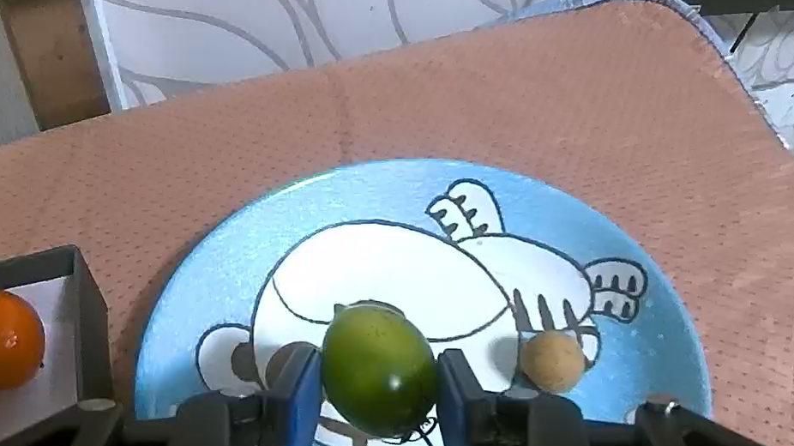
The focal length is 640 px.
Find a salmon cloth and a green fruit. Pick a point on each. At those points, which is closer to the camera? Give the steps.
Salmon cloth: at (766, 277), depth ≈ 28.2 cm
Green fruit: at (379, 374), depth ≈ 14.4 cm
Compare the depths: 14.4 < 28.2
Closer to the camera: green fruit
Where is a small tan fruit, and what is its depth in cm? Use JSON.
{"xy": [550, 360], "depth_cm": 22.6}
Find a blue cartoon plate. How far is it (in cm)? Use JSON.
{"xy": [209, 311], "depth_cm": 24.6}
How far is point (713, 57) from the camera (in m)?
0.463
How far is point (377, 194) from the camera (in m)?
0.288
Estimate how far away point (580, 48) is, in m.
0.436
